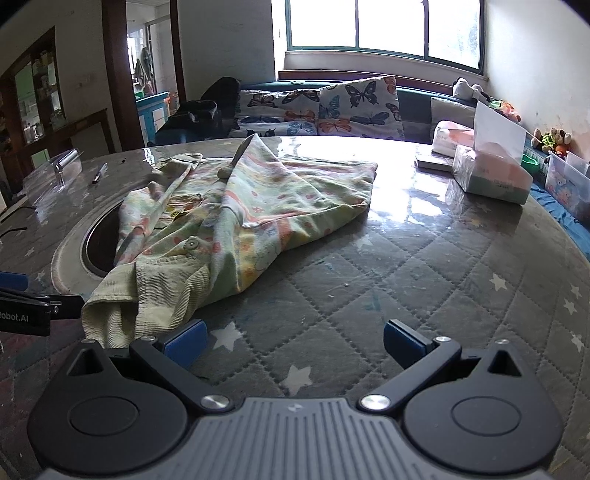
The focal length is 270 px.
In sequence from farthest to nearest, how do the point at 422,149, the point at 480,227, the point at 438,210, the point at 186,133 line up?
the point at 186,133 → the point at 422,149 → the point at 438,210 → the point at 480,227

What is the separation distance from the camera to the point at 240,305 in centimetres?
20.7

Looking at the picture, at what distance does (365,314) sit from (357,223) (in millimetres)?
124

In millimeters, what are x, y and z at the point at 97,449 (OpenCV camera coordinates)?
(-38, 37, 32)

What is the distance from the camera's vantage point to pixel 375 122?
1.66 meters

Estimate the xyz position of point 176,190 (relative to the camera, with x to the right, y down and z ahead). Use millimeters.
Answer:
(-183, -100, 384)

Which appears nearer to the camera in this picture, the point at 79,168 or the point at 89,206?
the point at 89,206

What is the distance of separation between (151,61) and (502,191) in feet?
14.96

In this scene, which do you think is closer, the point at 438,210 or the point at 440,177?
the point at 438,210

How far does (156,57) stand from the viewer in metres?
2.97

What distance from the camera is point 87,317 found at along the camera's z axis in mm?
150

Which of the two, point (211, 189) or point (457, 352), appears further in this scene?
point (211, 189)

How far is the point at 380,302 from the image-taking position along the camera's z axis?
204mm

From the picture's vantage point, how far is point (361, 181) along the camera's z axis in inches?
13.74

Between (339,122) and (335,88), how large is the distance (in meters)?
0.26

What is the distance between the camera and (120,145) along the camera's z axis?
87.54 inches

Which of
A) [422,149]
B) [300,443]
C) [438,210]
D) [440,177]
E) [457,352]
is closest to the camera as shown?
[300,443]

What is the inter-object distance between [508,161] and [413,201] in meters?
0.20

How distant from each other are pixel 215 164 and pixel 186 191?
0.09m

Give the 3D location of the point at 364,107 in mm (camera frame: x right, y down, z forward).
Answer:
(475, -1014, 1636)

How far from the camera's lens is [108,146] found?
2188 mm

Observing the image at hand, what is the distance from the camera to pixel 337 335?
0.18 m

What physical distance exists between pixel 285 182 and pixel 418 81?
2.26 m
